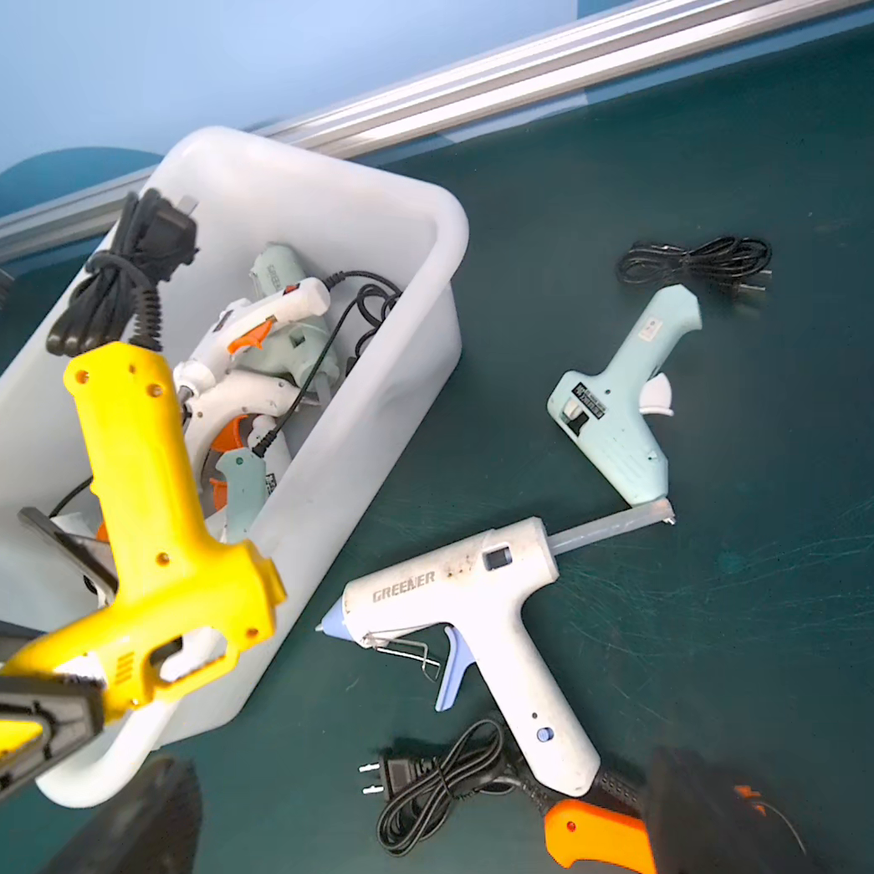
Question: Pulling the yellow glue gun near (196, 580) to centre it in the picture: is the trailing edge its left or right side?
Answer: left

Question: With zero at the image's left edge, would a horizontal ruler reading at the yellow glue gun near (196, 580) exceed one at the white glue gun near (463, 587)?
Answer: no

